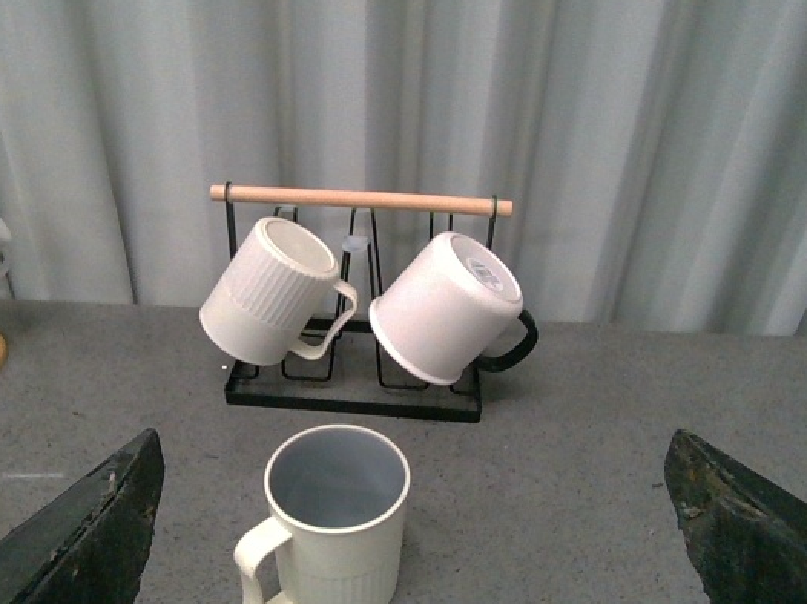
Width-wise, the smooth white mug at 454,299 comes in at 111mm.
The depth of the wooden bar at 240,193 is 514mm.
